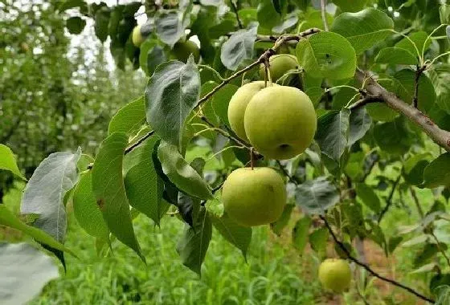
the depth at the leaf at 114,190?
Answer: Estimated at 67.7 cm.
What distance is the young fruit at 280,122 from the camera at?
Answer: Close to 67.0 cm.
Ranking the spot at 222,97 and the spot at 163,128 by distance from the camera, which comes out farther?
Answer: The spot at 222,97 is deeper.
Compute the depth of the spot at 142,201 in camera coordinates.
Answer: Around 71.5 cm.
